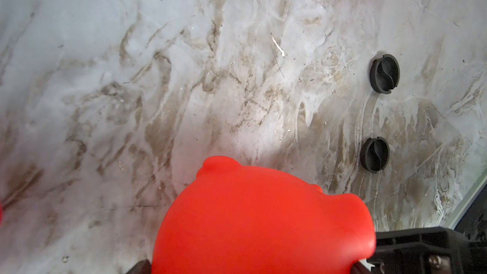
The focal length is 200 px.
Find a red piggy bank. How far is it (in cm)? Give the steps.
Location: (260, 243)
Edge pixels: (155, 242), (375, 242)
Size in the image = 375 - 155 = 220 px
Actual size ~ 9.2 cm
Depth = focal length * actual size / size in the image = 200 * 9.2 / 220 = 8.4 cm
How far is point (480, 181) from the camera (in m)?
0.304
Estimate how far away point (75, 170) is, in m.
0.123
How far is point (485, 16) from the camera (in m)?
0.263
